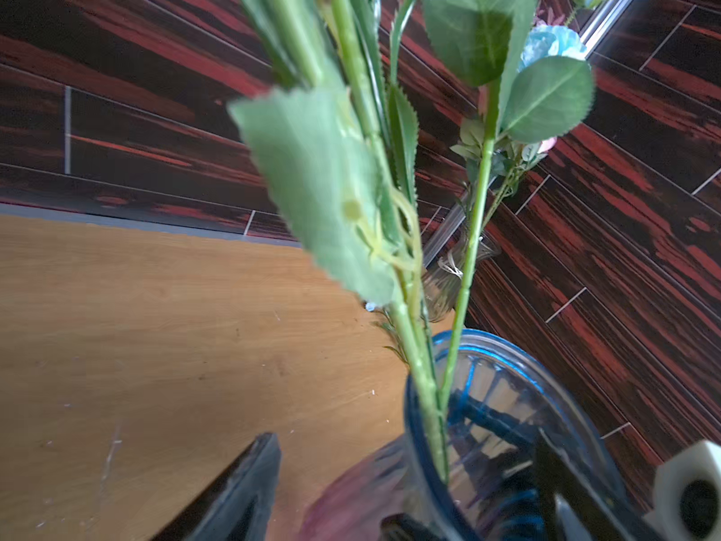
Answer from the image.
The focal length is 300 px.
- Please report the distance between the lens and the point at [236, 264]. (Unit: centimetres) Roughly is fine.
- Around 52 cm.
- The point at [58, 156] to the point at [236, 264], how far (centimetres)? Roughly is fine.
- Around 22 cm.
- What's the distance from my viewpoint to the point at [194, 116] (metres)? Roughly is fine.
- Around 0.43 m.
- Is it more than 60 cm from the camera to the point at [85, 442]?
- No.
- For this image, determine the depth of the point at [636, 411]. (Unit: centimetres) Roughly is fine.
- Around 50 cm.
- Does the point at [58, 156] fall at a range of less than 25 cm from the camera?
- No.
